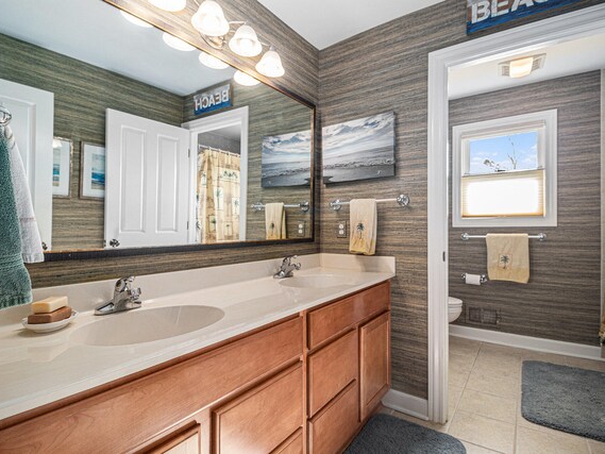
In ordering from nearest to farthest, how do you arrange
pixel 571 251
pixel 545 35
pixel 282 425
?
pixel 282 425, pixel 545 35, pixel 571 251

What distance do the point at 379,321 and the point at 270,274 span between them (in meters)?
0.66

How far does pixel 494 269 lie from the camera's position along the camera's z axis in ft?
9.98

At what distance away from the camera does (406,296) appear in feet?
6.59

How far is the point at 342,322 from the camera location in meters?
1.49

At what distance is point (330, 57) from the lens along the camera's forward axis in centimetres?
234

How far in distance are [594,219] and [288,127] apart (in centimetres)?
259

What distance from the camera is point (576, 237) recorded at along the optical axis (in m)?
2.81

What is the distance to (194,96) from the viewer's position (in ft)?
4.89

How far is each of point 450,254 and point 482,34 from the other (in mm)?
2103

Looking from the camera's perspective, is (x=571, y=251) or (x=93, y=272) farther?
(x=571, y=251)

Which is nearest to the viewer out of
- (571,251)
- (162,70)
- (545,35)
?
(162,70)

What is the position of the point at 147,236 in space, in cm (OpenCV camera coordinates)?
(-63, 4, 131)

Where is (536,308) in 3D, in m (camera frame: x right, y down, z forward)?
(2.05, 0.72, 2.97)

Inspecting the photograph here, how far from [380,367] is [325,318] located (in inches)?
27.7

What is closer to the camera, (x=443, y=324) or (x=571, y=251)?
(x=443, y=324)

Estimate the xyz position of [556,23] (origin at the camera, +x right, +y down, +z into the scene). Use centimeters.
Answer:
(121, -97, 162)

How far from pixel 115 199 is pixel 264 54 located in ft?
3.97

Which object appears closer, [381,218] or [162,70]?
[162,70]

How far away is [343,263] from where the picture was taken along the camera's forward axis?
7.46 ft

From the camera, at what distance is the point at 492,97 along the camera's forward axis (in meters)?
3.15

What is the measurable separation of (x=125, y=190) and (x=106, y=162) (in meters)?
0.12

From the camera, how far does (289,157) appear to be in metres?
2.11
